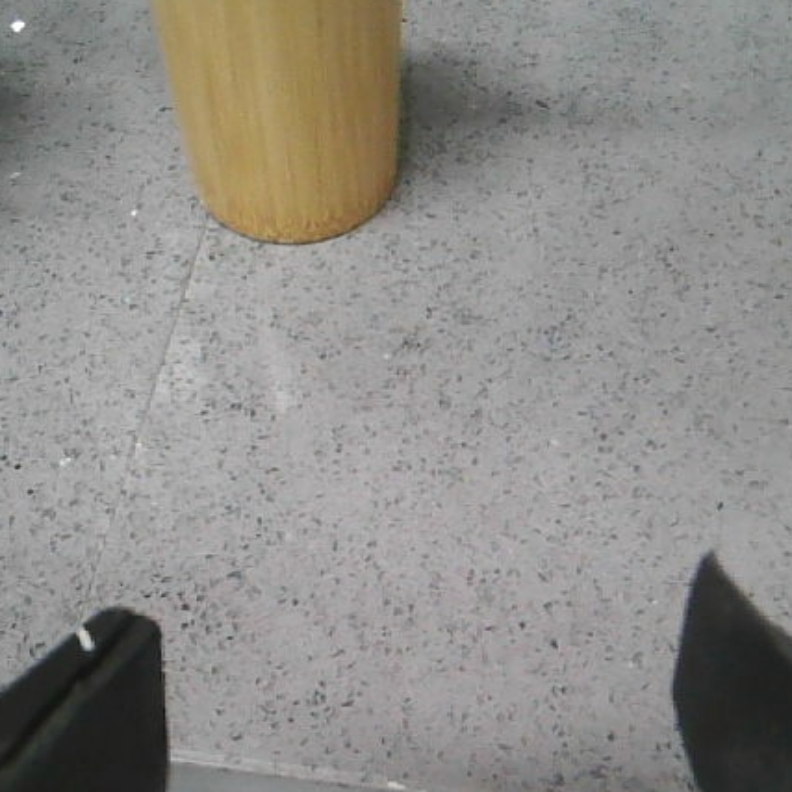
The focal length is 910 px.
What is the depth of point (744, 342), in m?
0.319
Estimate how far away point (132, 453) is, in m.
0.296
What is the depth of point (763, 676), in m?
0.091
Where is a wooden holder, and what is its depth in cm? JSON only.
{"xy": [284, 76], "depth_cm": 27.7}
